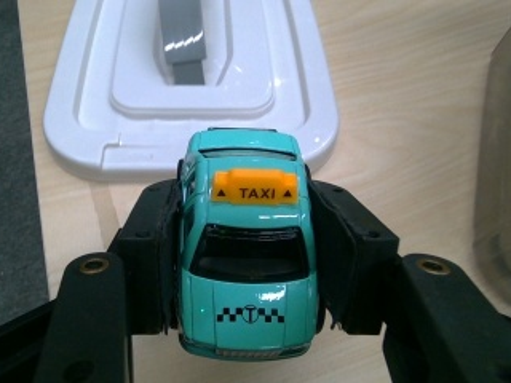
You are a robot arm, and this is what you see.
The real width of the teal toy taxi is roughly 3.4 centimeters.
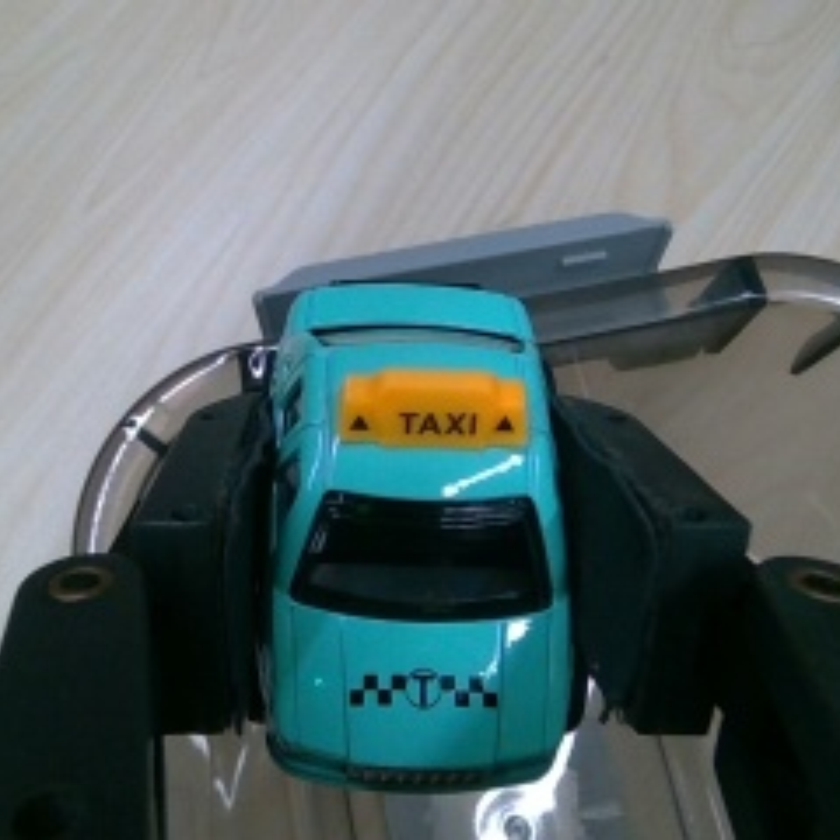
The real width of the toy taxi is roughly 3.4 centimeters.
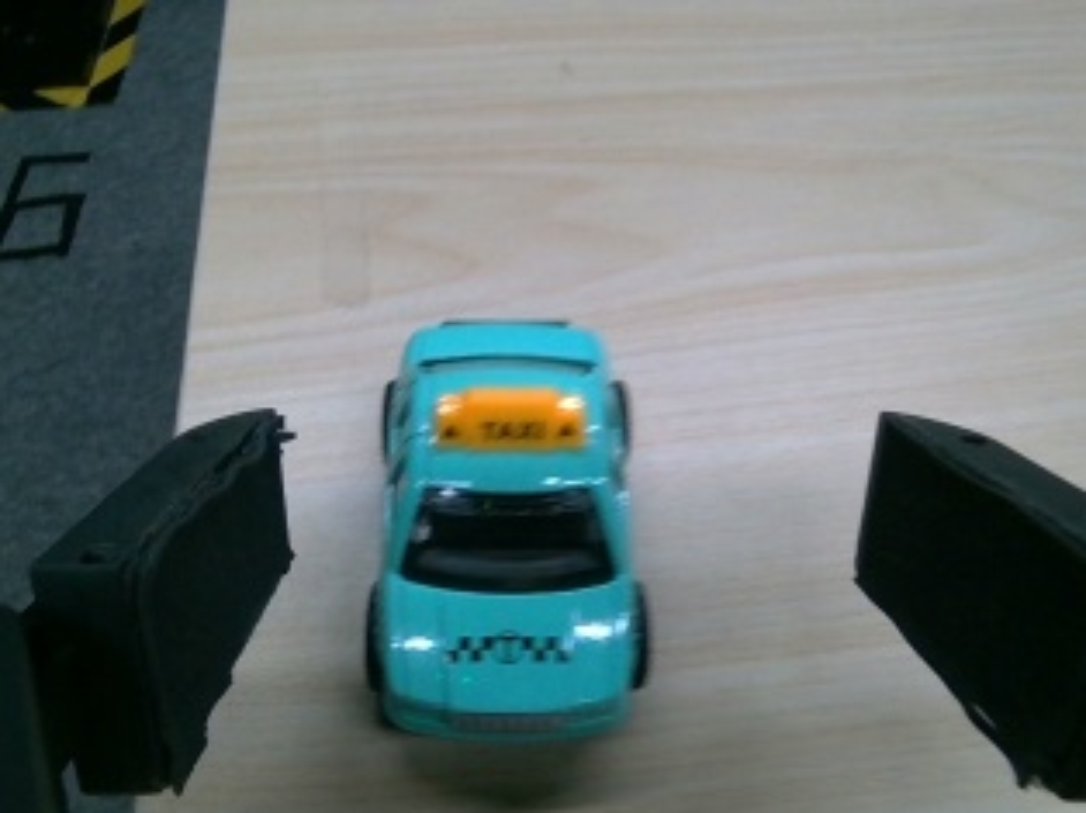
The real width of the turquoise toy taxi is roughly 3.3 centimeters.
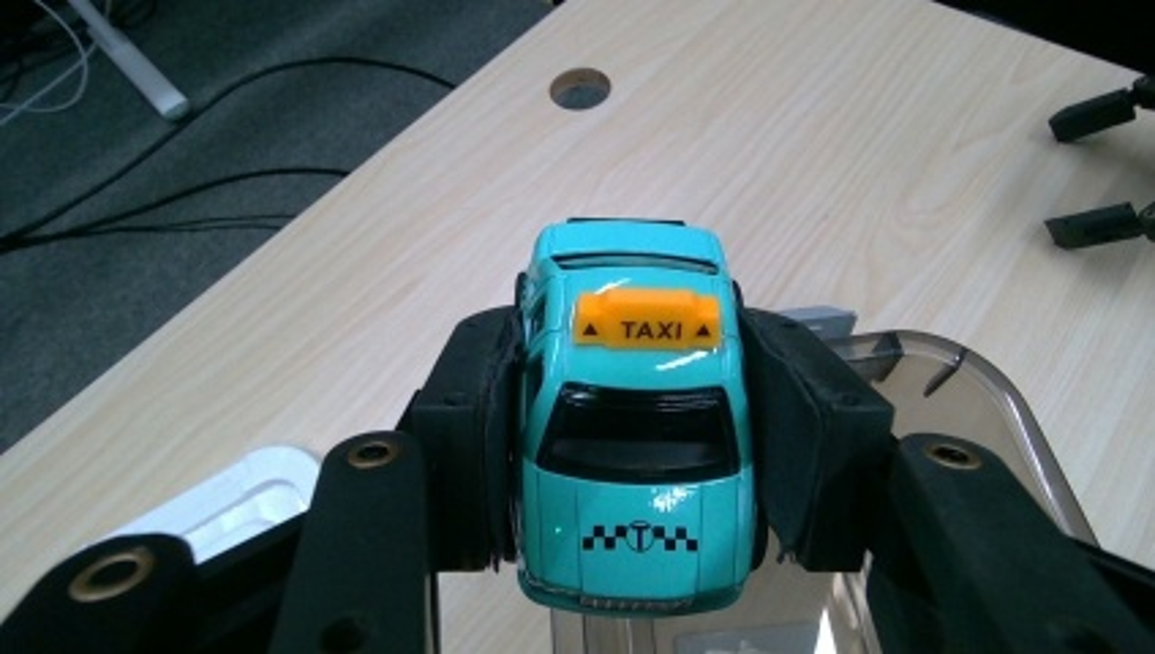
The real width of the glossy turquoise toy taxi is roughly 3.4 centimeters.
